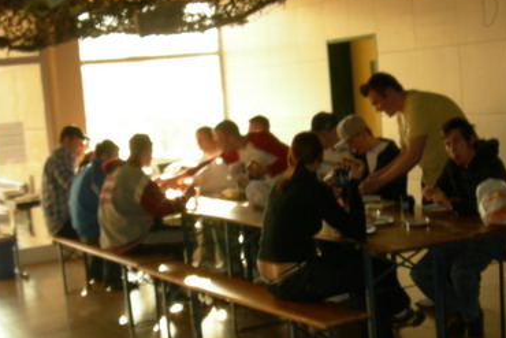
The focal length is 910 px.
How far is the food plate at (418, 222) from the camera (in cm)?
502.3
